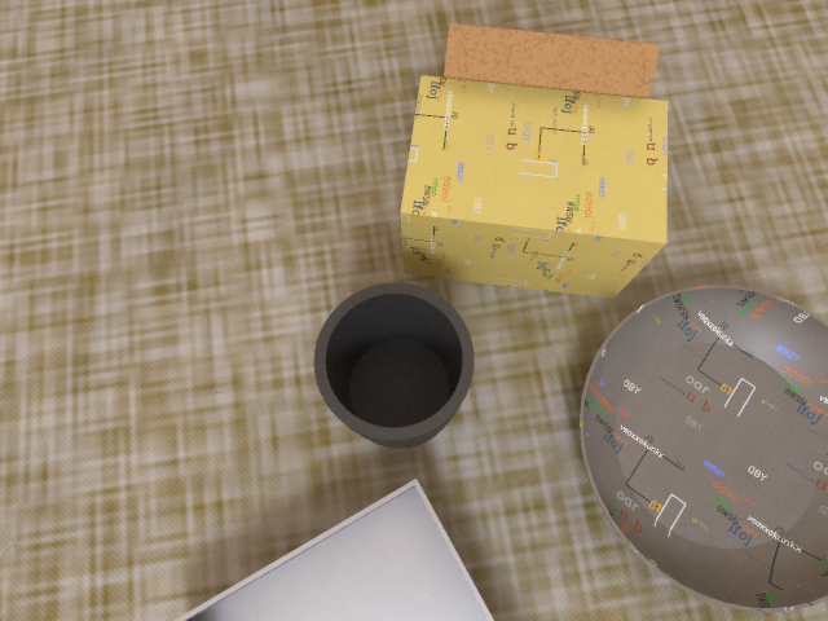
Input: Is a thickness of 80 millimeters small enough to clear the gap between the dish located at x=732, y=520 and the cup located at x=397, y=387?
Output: No.
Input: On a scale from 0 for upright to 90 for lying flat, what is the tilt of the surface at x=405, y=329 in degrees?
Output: 2 degrees.
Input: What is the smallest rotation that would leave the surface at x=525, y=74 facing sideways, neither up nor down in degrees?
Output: 55 degrees.
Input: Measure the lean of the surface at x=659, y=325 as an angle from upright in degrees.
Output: 49 degrees.
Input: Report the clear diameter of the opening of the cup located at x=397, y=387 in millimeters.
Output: 51 millimeters.
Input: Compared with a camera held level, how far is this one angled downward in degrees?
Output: 73 degrees.
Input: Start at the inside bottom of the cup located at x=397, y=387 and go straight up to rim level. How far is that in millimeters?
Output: 62 millimeters.
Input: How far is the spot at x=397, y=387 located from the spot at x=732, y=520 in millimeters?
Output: 162 millimeters.
